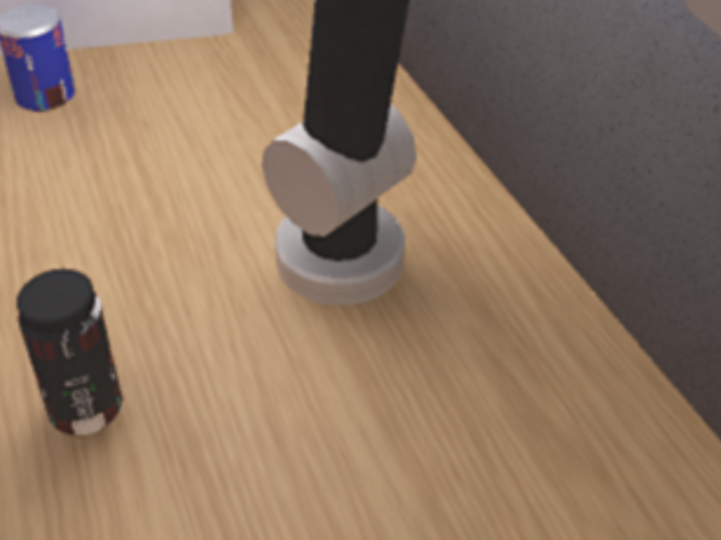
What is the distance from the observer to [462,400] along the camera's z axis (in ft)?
2.614

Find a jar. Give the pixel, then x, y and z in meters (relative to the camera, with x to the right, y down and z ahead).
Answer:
(69,351), at (-0.216, 0.060, 0.690)

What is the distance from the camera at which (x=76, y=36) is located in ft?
3.894

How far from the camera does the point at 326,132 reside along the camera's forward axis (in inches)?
29.84

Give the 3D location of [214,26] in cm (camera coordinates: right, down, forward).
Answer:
(-19.6, -32.5, 121.5)

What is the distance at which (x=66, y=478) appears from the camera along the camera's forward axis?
73.6cm

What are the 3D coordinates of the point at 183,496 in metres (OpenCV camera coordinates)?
(-0.136, 0.171, 0.727)

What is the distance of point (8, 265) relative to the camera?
35.57 inches

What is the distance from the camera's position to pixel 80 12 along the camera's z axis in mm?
1165

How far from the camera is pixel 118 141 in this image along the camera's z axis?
3.449 ft

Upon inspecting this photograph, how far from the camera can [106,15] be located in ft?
3.852

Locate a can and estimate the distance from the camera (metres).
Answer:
(36, 57), 1.037 metres
